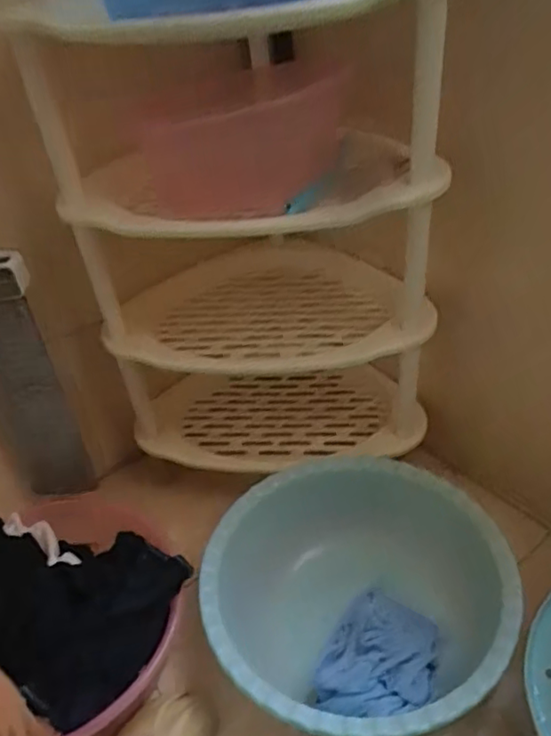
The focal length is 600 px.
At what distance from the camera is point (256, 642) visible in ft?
2.452

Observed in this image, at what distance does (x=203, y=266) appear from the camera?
100.3cm

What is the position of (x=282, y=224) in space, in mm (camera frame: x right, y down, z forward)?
(7, -160, 691)

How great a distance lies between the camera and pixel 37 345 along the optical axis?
2.634 ft

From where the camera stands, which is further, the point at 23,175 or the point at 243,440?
the point at 243,440

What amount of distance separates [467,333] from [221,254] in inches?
16.02

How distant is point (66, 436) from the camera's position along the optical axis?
91.0 cm

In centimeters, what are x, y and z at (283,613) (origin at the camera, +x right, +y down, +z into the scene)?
(1.0, 32.9, 78.6)

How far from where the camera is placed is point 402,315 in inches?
30.35

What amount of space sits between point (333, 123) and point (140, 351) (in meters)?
0.391

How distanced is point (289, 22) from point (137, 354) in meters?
0.433

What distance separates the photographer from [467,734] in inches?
27.20

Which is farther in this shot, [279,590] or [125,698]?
[279,590]

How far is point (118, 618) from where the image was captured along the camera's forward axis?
65.3 cm

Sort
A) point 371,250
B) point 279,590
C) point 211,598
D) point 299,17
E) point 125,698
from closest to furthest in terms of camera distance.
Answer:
1. point 299,17
2. point 125,698
3. point 211,598
4. point 279,590
5. point 371,250

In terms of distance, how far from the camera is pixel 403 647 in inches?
27.21

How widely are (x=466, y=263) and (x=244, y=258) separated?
1.145ft

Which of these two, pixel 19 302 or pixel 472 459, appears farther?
pixel 472 459

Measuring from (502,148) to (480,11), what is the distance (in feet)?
0.506

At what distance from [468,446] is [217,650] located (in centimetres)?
52.0

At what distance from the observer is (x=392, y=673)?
66.5 cm

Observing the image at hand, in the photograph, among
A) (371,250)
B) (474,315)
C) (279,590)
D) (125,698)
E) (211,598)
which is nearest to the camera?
(125,698)

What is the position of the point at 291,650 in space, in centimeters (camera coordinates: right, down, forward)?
(2.1, 36.4, 75.4)
